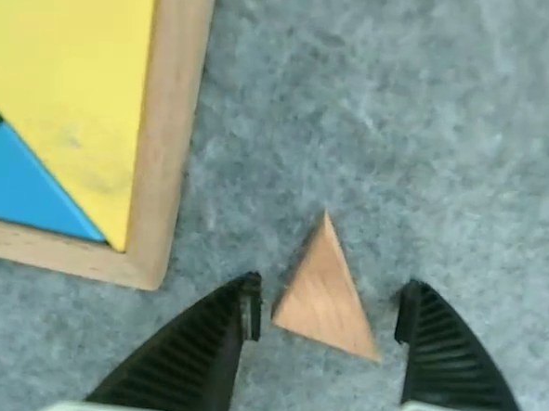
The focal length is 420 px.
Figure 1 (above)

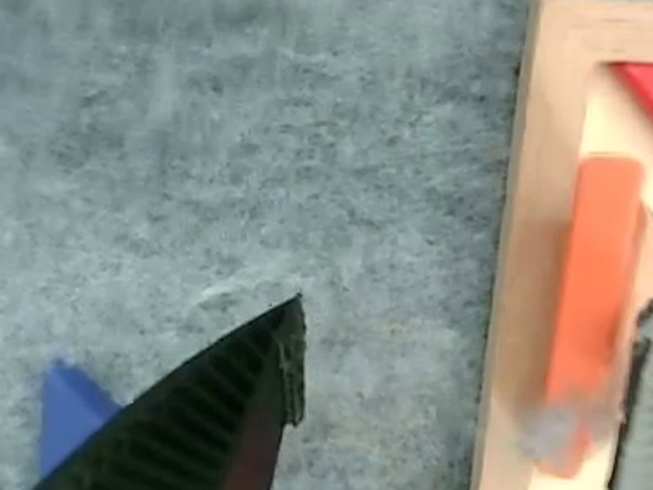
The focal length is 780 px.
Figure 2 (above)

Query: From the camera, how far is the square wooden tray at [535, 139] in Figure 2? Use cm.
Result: 12.7 cm.
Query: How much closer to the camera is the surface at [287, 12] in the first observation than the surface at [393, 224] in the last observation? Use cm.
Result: 5.0 cm.
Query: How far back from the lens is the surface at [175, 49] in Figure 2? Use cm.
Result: 13.1 cm.
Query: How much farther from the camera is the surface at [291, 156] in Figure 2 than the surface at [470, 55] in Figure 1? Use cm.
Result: 4.5 cm.
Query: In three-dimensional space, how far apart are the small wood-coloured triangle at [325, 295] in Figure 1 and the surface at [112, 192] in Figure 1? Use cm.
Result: 5.8 cm.
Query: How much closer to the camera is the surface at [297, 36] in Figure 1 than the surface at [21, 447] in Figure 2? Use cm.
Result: 6.9 cm.
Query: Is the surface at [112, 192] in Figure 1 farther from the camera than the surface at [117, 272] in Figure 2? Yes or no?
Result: No.
